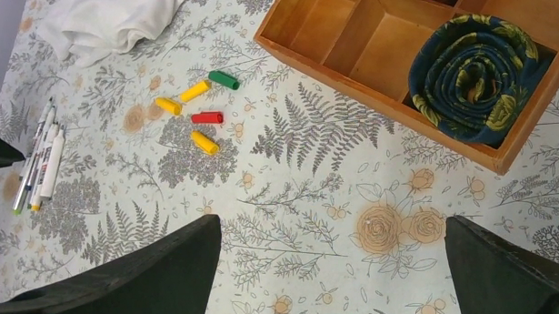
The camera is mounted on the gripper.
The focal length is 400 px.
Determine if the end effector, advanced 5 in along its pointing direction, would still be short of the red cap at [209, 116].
yes
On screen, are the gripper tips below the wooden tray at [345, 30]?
yes
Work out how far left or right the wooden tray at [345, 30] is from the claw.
right: 0.4 in
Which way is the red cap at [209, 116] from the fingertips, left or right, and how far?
left: 5.6 in
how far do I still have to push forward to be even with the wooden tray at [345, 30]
9.3 in
